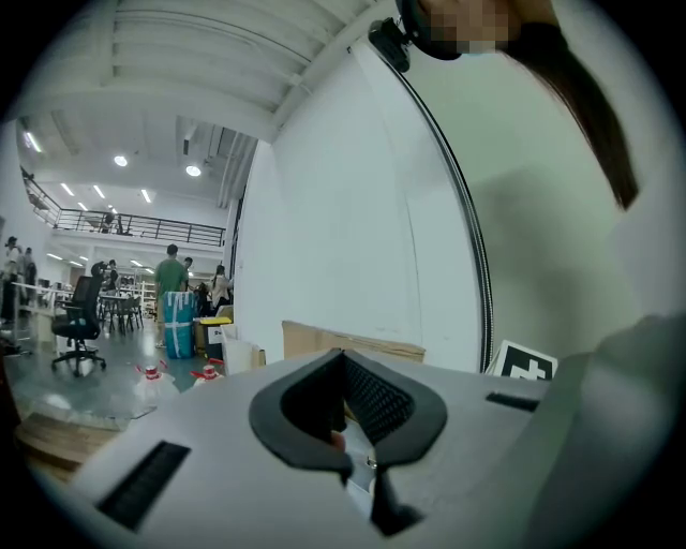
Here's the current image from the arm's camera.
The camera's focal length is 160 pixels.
- pixel (404, 349) vs pixel (276, 138) farther: Pixel (276, 138).
- pixel (411, 224) distance to camera: 29cm.
- spatial distance pixel (378, 312) to pixel (276, 138): 196cm.
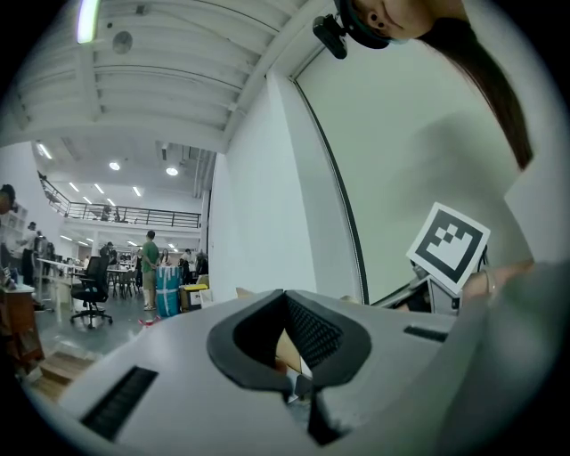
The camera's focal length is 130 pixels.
- pixel (212, 157) vs pixel (196, 225) farther: Pixel (196, 225).
- pixel (192, 160) distance to camera: 508cm.
- spatial distance pixel (314, 127) to pixel (196, 225): 659cm.
